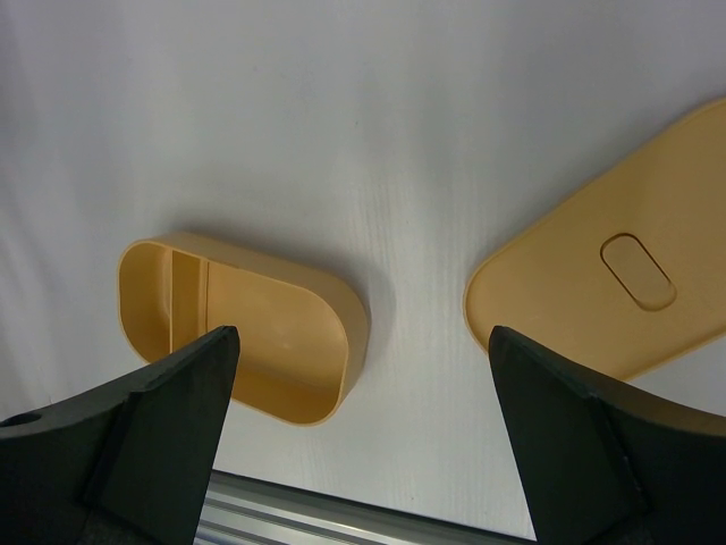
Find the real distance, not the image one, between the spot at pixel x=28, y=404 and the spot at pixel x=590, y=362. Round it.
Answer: 23 inches.
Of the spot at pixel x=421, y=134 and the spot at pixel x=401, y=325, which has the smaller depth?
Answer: The spot at pixel x=421, y=134.
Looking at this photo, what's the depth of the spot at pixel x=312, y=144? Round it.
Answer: 11 inches.
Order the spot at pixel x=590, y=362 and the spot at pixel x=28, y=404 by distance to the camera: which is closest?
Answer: The spot at pixel x=590, y=362.
